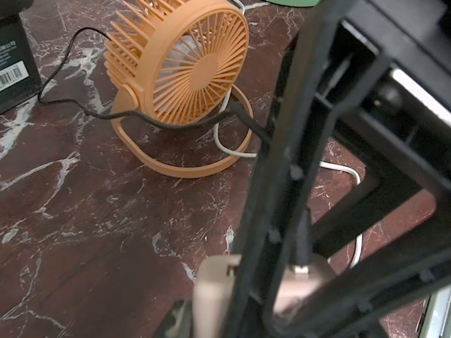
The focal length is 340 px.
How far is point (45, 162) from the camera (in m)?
0.323
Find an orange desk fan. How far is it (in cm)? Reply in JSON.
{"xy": [178, 45], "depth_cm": 29.1}
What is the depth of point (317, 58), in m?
0.060
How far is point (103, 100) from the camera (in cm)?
38.3
